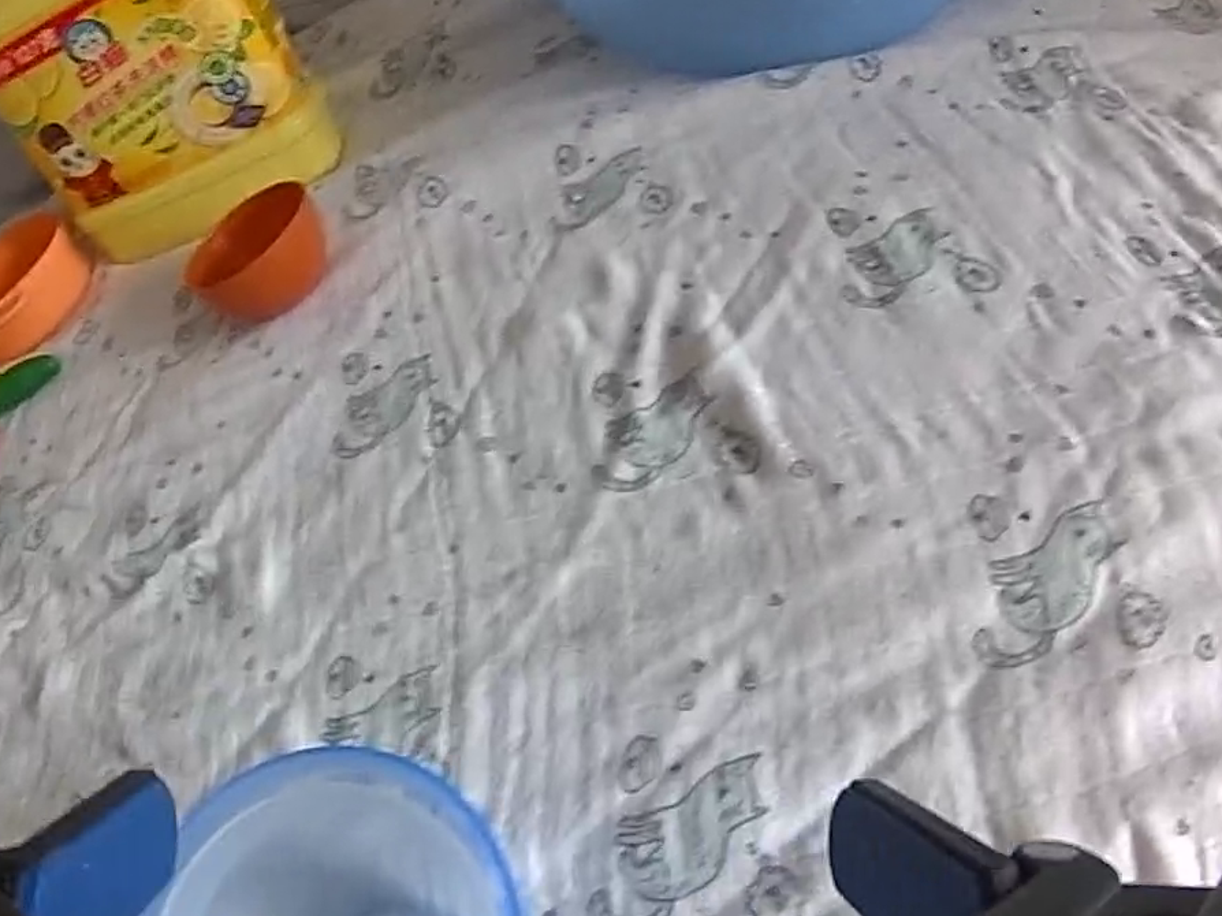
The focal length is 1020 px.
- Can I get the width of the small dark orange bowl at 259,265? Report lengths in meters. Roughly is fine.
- 0.06 meters
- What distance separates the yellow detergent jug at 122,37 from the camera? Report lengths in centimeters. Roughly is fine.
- 41 centimeters
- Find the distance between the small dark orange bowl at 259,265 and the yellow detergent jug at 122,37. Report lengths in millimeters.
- 147 millimeters
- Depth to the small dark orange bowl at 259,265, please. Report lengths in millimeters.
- 389 millimeters
